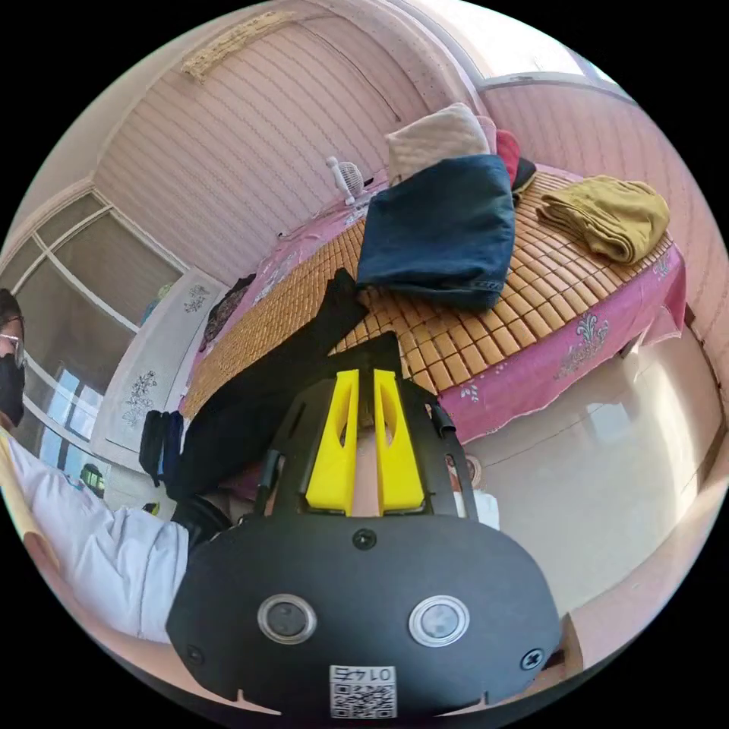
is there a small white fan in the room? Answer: Yes, there is.
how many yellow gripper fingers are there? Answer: There are two yellow gripper fingers.
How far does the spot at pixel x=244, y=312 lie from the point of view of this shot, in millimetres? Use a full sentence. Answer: In this image, the depth of the spot at pixel x=244, y=312 is roughly 1064 mm.
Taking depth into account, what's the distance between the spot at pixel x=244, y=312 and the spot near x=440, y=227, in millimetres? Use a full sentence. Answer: The straight-line distance between the spot at pixel x=244, y=312 and the spot near x=440, y=227 is 1121 mm.
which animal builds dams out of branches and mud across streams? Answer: Beavers build dams across streams.
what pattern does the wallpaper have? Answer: Stripes.
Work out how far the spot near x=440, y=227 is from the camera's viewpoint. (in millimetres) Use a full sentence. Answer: From the lens, the spot near x=440, y=227 is about 295 mm away.
